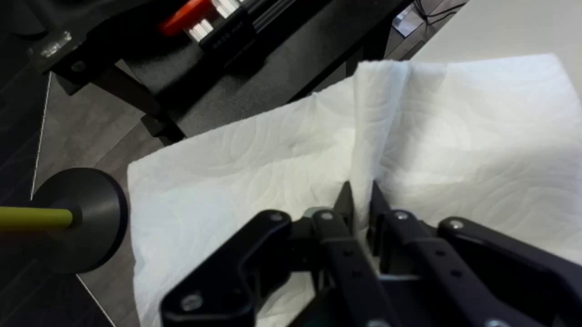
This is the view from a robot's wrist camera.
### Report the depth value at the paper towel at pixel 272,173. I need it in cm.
Approximately 17.4 cm

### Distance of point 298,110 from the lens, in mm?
Approximately 171 mm

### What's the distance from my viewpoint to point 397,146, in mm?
Approximately 167 mm

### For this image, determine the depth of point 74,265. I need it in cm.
Approximately 108.2 cm

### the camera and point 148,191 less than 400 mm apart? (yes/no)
Yes

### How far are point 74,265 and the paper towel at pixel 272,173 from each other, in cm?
Approximately 118.9 cm

